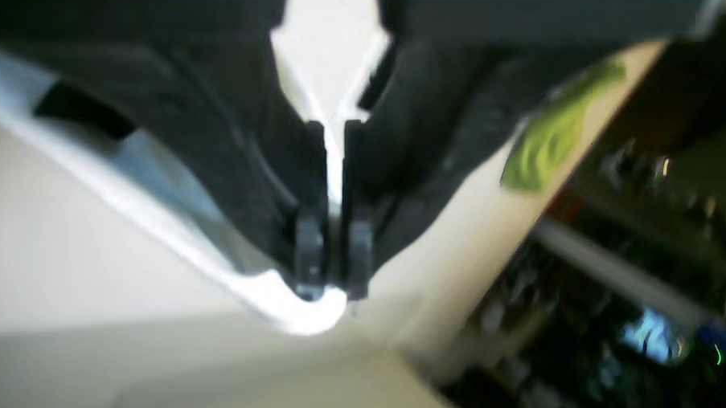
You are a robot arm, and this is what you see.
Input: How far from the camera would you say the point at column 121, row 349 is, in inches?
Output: Roughly 18 in.
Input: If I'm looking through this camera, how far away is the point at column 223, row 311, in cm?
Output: Depth: 55 cm.
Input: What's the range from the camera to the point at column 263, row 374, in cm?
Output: It's about 68 cm away.
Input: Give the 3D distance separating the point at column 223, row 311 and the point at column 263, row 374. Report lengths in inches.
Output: The distance is about 8 in.
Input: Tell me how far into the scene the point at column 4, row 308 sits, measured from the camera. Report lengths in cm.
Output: Roughly 35 cm from the viewpoint.
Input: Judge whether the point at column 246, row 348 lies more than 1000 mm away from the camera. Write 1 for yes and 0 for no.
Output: 0
